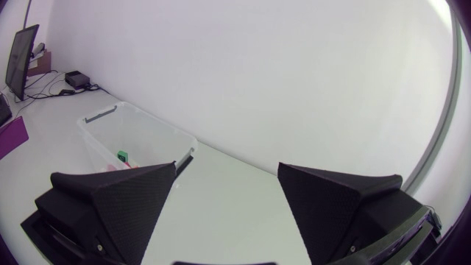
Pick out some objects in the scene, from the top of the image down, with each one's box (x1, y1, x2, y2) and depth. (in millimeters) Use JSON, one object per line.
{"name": "clear plastic bin", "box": [77, 102, 197, 172], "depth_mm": 456}
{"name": "small green object", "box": [117, 150, 128, 163], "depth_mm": 434}

